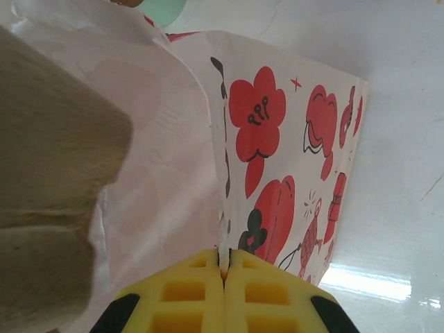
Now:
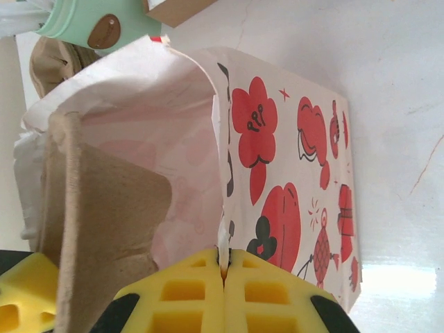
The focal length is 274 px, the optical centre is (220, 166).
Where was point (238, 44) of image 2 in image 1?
[268, 26]
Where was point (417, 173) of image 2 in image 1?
[432, 180]
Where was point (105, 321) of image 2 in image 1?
on the gripper
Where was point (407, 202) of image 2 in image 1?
[416, 208]
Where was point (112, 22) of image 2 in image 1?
out of view
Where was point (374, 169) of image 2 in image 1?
[388, 171]
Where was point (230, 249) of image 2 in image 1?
on the gripper
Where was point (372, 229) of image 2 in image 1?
[377, 230]
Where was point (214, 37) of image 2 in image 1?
[242, 14]
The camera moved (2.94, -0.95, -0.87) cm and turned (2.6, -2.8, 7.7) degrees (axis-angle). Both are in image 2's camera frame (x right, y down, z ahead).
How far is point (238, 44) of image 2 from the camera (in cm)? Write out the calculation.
Match in image 1: (268, 26)
Lens distortion: small
Corrected for the turn = (268, 26) rotated by (-2.6, 2.8, -7.7) degrees = (262, 34)
Disparity in x = 262 - 238 = 24 px
Pixels from centre = 262 - 220 = 42 px
Depth = (focal length * move right - pixels from centre * move ahead) / disparity = (274 * 2.94 - 42 * (-0.87)) / 24 = (805.56 - (-36.54)) / 24 = 842.1 / 24 = 35.1 cm
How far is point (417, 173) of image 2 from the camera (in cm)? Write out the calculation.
Match in image 1: (432, 180)
Lens distortion: small
Corrected for the turn = (432, 180) rotated by (-2.6, 2.8, -7.7) degrees = (455, 163)
Disparity in x = 455 - 417 = 38 px
Pixels from centre = 455 - 220 = 235 px
Depth = (focal length * move right - pixels from centre * move ahead) / disparity = (274 * 2.94 - 235 * (-0.87)) / 38 = (805.56 - (-204.45)) / 38 = 1010.01 / 38 = 26.6 cm
